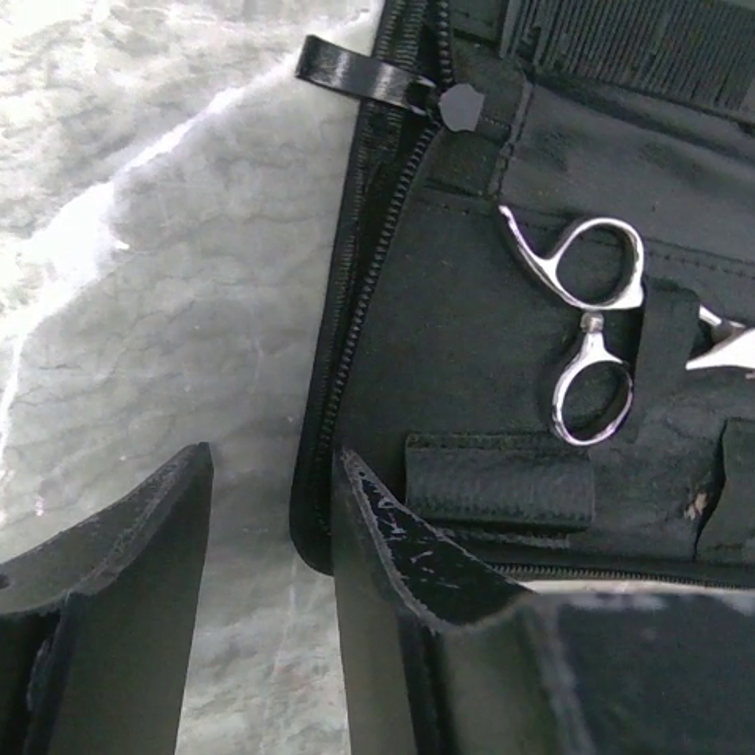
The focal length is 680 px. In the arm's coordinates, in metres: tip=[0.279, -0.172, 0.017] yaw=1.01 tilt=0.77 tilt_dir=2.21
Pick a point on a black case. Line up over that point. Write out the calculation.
Black case: at (744, 125)
Going straight down, the gripper lands at: (257, 451)
Error right in the picture ≈ 0.118 m
Error up in the picture ≈ 0.078 m
Picture right, in the arm's axes = (cos(yaw), sin(yaw)) = (cos(1.01), sin(1.01)) = (0.532, 0.847)
Picture up, in the arm's axes = (-sin(yaw), cos(yaw)) = (-0.847, 0.532)
Move = error right · picture right + error up · picture up = 0.118 · (0.532, 0.847) + 0.078 · (-0.847, 0.532) = (-0.003, 0.141) m
Target = tip + move = (0.279, -0.172) + (-0.003, 0.141) = (0.276, -0.031) m
Length of the move = √((-0.003)² + 0.141²) = 0.141 m
Lined up before the move (within 0.02 m)? 0.141 ≥ 0.02, so no
